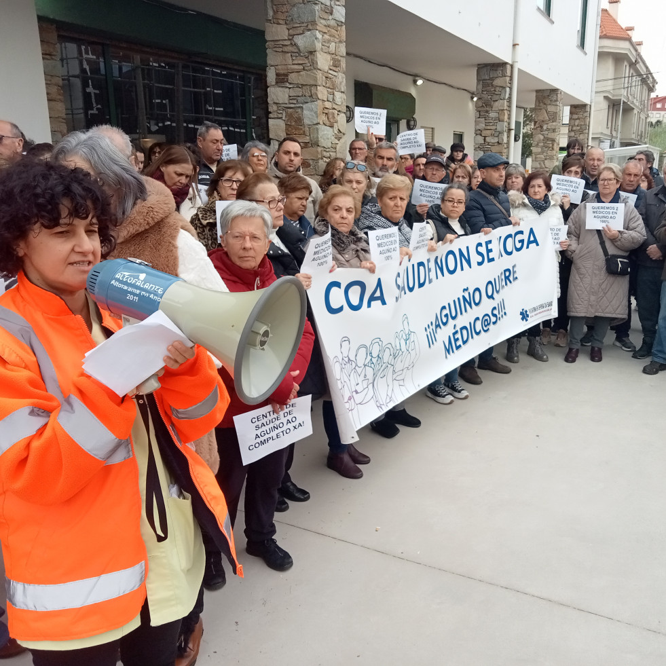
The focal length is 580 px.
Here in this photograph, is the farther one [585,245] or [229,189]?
[585,245]

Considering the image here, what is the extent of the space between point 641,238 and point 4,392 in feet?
18.1

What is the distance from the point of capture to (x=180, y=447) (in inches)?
59.6

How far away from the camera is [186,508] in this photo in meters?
1.53

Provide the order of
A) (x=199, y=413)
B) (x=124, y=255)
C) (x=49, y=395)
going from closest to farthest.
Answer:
1. (x=49, y=395)
2. (x=199, y=413)
3. (x=124, y=255)

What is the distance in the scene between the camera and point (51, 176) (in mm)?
1238

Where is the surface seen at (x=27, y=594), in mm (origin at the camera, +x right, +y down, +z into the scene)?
(-661, 566, 1255)

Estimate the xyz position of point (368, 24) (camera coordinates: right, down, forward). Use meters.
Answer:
(0.55, -4.75, 8.91)

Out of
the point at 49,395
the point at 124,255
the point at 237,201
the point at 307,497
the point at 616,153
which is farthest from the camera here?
the point at 616,153

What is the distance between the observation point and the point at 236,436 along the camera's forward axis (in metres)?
2.51

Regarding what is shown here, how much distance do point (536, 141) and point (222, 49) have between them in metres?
10.1

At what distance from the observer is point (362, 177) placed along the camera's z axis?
4.34m

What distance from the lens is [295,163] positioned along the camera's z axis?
16.8ft

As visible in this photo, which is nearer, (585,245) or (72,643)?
(72,643)

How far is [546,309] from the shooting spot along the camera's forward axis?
5.47 m

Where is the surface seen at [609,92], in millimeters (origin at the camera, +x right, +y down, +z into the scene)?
(17400, -15097, 36406)

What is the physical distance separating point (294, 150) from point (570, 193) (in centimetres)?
279

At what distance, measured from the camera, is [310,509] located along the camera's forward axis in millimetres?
3141

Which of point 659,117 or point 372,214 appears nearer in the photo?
point 372,214

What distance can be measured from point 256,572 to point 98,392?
1.80 meters

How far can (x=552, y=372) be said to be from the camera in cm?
530

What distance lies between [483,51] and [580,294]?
7340 mm

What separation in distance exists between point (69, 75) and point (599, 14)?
17.0m
